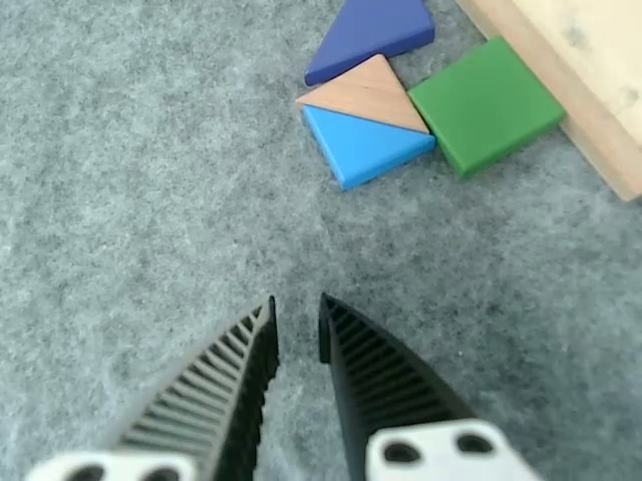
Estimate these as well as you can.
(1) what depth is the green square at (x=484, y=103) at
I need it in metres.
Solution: 0.145m
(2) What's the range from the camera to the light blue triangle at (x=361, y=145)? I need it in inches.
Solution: 5.9in
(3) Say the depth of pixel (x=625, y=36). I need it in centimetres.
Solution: 14.4cm
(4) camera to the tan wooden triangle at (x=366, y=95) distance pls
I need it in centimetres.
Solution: 15.4cm
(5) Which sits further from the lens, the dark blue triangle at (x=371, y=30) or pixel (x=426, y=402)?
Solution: the dark blue triangle at (x=371, y=30)
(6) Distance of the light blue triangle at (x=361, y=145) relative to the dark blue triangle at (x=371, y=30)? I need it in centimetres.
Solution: 4.3cm
